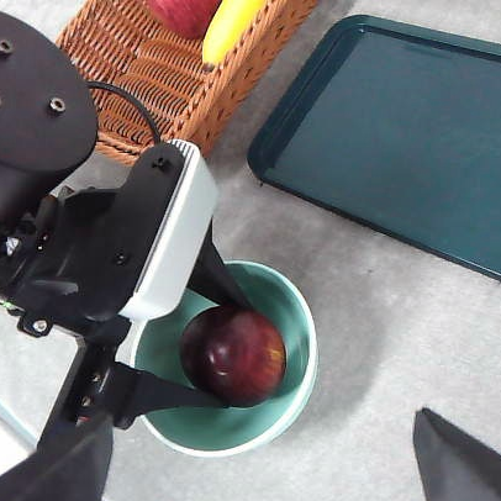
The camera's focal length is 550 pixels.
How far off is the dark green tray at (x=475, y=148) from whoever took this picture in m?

0.379m

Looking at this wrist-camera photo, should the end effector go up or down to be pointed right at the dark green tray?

up

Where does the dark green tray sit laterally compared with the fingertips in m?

0.144m right

